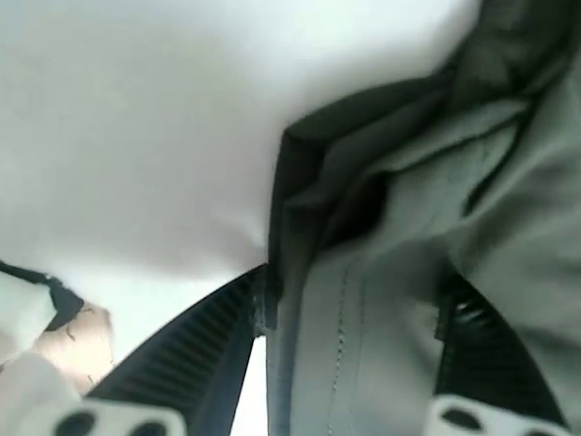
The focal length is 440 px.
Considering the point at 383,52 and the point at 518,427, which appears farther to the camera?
the point at 383,52

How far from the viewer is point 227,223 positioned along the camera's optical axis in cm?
11.2

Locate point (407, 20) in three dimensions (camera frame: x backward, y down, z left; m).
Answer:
(-0.093, -0.041, -0.025)

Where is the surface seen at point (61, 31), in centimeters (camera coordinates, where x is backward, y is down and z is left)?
(-9.3, -3.9, 4.7)

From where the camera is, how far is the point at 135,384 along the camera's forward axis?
8.5 centimetres

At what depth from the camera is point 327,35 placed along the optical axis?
0.309 ft

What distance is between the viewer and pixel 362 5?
92 millimetres

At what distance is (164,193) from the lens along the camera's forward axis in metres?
0.108

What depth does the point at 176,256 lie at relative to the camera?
11.6cm

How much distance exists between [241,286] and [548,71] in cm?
8.8

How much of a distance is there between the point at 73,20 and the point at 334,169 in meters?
0.063

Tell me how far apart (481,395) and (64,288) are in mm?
104

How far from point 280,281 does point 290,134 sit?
40mm

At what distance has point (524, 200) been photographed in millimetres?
112

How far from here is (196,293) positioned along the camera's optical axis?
0.398 ft

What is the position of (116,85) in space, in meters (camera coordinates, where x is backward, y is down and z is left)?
(-0.098, -0.029, 0.038)

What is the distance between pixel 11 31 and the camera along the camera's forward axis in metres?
0.093

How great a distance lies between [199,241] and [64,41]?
53mm

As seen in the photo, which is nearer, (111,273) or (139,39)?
(139,39)

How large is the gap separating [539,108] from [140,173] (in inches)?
3.66

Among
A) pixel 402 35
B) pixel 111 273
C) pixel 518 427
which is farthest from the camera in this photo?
pixel 111 273

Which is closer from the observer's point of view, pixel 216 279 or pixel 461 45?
pixel 461 45

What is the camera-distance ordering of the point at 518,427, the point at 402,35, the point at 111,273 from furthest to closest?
1. the point at 111,273
2. the point at 402,35
3. the point at 518,427
